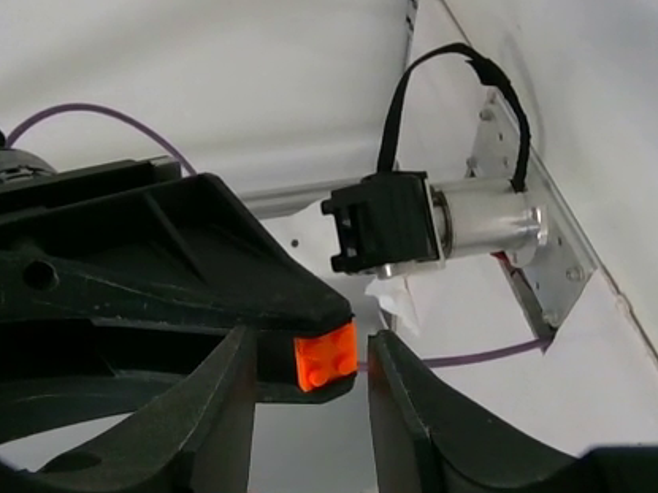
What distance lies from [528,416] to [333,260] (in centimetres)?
26.0

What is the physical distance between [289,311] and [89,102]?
0.724 metres

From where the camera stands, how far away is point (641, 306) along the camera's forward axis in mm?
408

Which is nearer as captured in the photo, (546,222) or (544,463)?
(544,463)

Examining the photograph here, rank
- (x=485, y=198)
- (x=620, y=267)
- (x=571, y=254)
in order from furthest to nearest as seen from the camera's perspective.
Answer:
(x=485, y=198) → (x=571, y=254) → (x=620, y=267)

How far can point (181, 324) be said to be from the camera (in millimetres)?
163

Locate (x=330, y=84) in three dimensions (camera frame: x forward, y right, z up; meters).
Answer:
(0.840, 0.002, 0.218)

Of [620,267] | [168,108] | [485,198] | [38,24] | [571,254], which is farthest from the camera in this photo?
[168,108]

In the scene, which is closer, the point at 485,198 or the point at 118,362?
the point at 118,362

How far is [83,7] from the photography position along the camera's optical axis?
68.4cm

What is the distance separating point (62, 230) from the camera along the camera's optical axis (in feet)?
0.602

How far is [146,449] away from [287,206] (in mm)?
921

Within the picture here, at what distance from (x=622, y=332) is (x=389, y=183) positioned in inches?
7.69

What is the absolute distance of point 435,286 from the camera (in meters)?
0.812

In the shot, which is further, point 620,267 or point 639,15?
point 620,267

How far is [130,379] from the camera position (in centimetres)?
17.5

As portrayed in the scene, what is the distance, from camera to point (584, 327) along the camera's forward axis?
1.544 ft

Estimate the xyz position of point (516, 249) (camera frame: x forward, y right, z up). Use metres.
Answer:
(0.533, 0.159, -0.003)

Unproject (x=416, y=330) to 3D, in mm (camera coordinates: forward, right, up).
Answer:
(920, 128, -124)

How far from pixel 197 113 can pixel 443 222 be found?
1.508 feet

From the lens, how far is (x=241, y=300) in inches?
6.37

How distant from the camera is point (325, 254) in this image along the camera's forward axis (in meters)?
0.497
